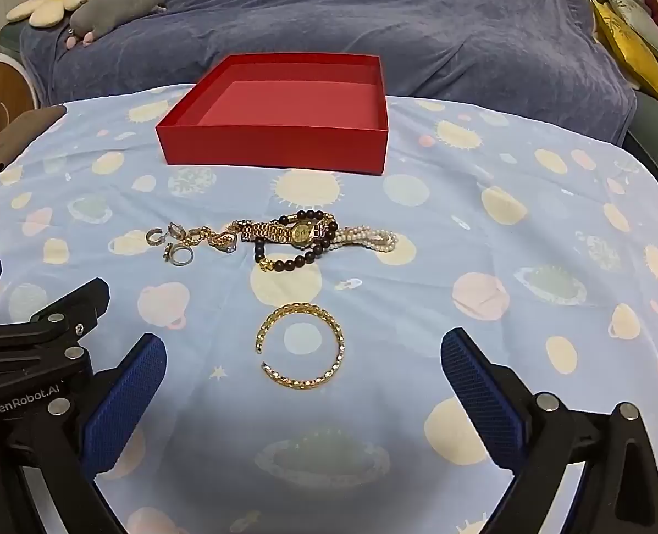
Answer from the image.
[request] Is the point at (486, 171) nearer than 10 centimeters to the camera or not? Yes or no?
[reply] no
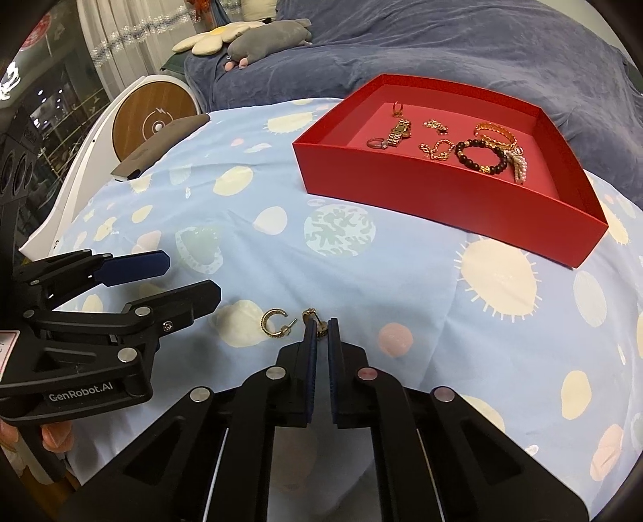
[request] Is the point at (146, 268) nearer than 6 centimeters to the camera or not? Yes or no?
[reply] no
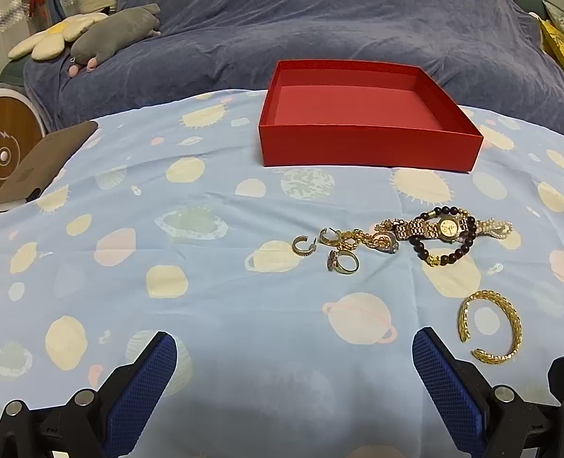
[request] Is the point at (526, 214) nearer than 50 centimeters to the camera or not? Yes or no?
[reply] yes
